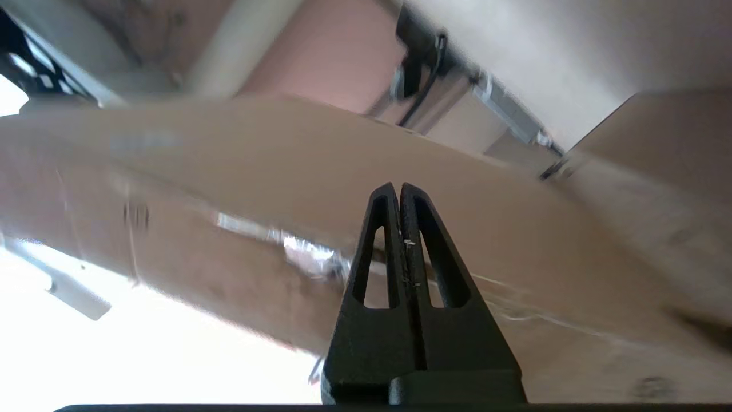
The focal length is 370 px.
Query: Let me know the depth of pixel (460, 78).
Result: 100.4 cm
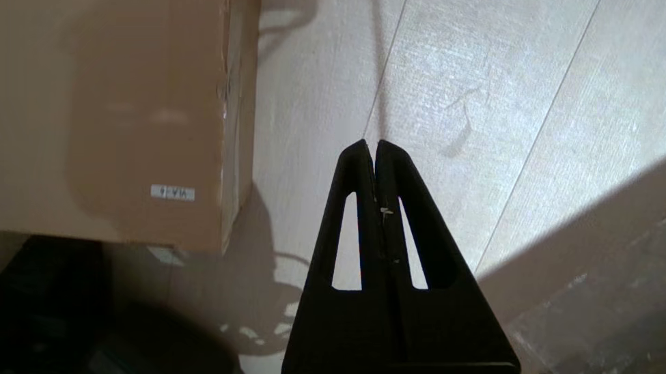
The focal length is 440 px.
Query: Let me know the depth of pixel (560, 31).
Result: 46.1 cm
